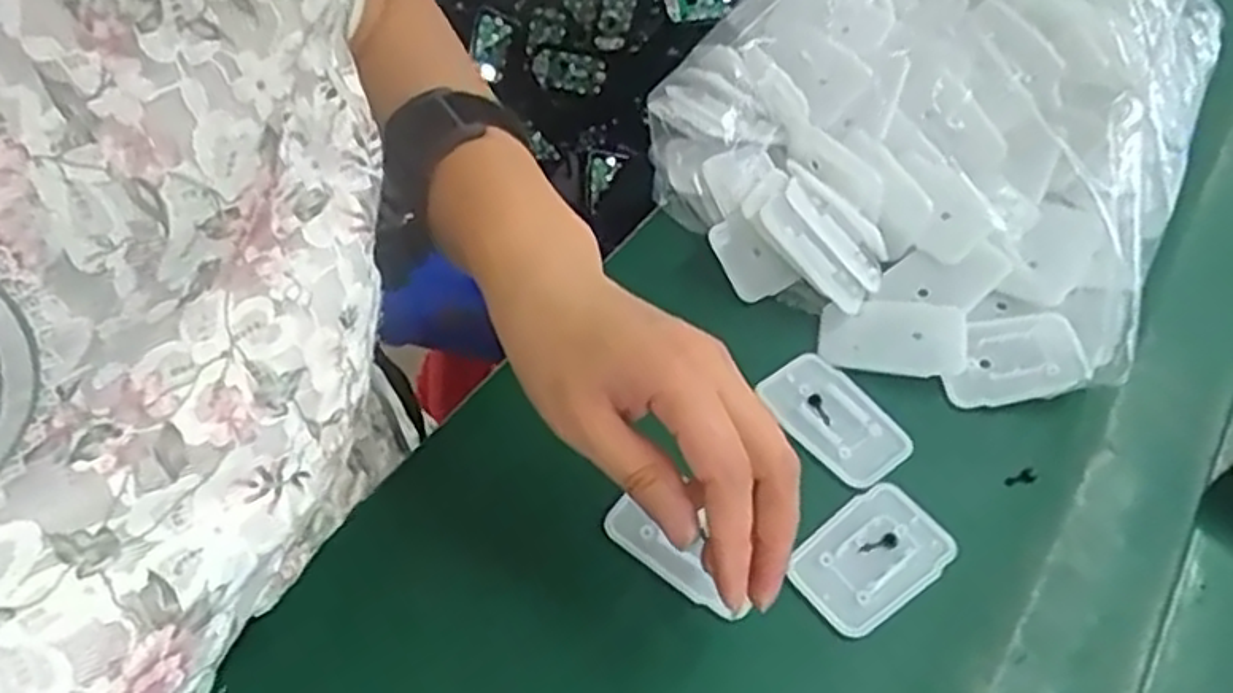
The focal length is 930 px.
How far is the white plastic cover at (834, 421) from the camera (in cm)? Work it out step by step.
Edge pixels: (779, 368), (888, 473)
Real size ~ 7.2 cm
Size in pixels = sqrt((888 - 779)**2 + (473 - 368)**2) = 151 px
Depth = focal length * real size / size in pixels = 930 * 7.2 / 151 = 44.3 cm
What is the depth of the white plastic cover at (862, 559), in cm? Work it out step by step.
Edge pixels: (816, 610), (926, 512)
Real size ~ 6.3 cm
Size in pixels = sqrt((926 - 816)**2 + (610 - 512)**2) = 147 px
Depth = focal length * real size / size in pixels = 930 * 6.3 / 147 = 39.9 cm
